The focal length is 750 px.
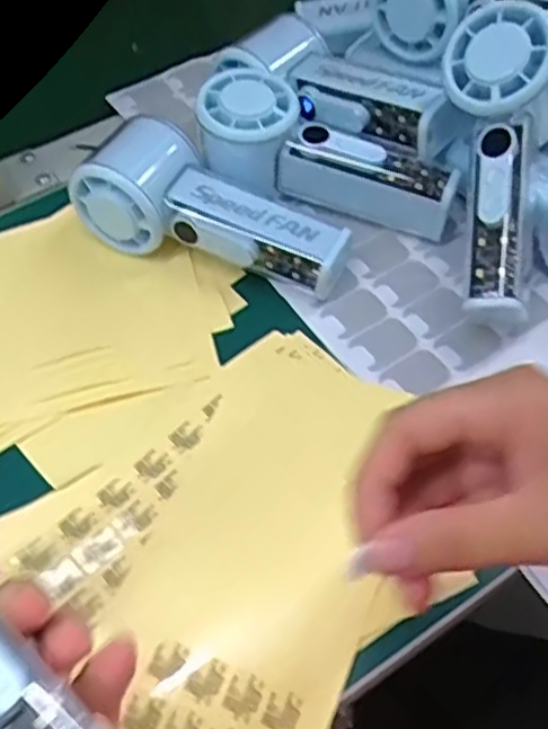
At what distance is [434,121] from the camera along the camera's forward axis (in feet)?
1.36

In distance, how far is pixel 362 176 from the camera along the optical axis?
42.6 cm

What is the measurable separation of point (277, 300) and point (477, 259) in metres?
0.11

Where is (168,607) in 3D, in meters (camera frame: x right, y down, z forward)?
(-0.045, 0.105, 0.317)

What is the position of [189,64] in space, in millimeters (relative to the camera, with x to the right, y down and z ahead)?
(-59, -213, 558)

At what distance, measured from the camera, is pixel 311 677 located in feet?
0.98

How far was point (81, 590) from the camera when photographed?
326 mm

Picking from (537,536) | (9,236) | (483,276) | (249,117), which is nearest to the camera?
(537,536)

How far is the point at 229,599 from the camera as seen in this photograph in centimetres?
31.6

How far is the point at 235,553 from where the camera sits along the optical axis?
12.92 inches

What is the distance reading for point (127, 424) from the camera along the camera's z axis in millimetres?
381

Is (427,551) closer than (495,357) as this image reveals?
Yes

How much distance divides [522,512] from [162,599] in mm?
168

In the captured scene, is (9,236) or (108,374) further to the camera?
(9,236)

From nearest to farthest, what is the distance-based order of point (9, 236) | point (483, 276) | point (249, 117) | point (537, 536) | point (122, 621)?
point (537, 536)
point (122, 621)
point (483, 276)
point (249, 117)
point (9, 236)

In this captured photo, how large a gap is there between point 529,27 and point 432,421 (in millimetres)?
239

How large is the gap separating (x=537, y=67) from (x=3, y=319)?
308 millimetres

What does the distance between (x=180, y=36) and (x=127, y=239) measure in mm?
371

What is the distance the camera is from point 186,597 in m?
0.32

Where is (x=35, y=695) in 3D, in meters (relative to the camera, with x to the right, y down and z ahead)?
(-0.063, 0.088, 0.196)

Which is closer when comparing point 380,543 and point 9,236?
point 380,543

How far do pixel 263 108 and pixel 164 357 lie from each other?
0.15 m

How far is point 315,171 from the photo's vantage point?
0.44 metres
